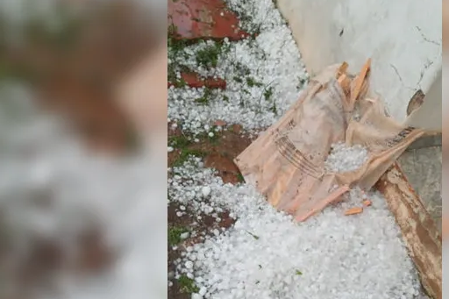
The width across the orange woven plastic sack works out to 0.41 meters.
